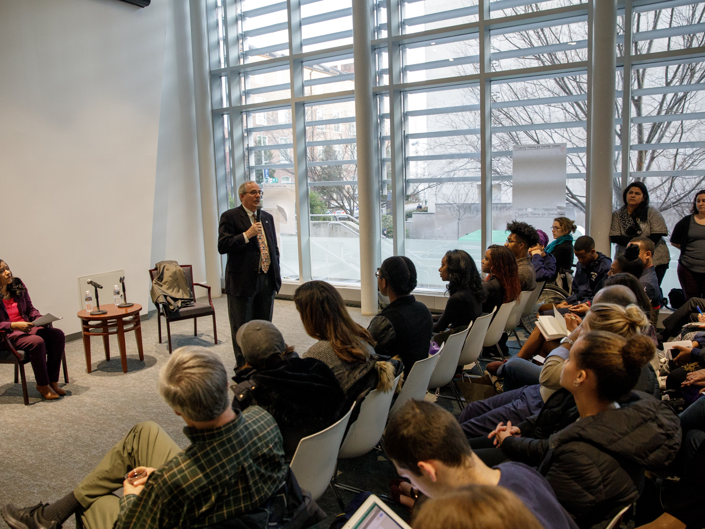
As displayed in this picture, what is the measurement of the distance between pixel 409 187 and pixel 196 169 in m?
3.37

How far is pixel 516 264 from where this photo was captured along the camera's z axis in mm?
4497

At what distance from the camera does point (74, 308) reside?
6.09m

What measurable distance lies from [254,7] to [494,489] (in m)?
8.31

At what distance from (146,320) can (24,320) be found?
8.08ft

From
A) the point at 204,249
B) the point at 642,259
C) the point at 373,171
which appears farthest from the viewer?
the point at 204,249

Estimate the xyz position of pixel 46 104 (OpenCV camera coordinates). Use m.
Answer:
(-3.40, -1.78, 5.69)

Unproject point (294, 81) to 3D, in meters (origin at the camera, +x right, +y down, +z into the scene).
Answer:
(-0.83, -2.59, 7.30)

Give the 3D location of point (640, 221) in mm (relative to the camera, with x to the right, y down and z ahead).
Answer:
(2890, -428, 5189)

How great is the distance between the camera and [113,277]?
21.2 ft

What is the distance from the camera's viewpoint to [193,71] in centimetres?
778

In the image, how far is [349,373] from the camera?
2.35 m

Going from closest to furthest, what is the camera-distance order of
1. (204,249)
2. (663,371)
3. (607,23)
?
1. (663,371)
2. (607,23)
3. (204,249)

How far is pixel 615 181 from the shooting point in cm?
580

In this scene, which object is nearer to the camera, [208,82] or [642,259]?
[642,259]

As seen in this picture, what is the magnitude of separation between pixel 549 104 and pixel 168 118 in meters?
5.17

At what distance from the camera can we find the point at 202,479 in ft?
4.93

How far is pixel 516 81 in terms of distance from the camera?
20.3 ft

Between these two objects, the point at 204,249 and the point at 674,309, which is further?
the point at 204,249

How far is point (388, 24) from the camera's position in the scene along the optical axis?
6.49 metres

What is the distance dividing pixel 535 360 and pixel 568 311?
0.69 meters

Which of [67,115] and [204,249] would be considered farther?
[204,249]

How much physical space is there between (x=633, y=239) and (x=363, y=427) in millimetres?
3212
